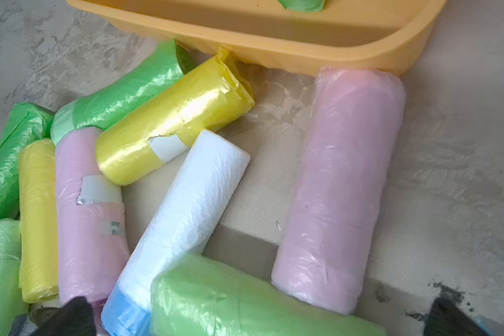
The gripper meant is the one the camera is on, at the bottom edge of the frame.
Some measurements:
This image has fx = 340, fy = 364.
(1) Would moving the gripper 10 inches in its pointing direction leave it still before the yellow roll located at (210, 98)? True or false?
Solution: False
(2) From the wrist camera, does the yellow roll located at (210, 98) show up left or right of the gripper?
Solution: Left
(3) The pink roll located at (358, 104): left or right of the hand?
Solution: Right
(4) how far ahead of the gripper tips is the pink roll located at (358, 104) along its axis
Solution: 12.9 centimeters
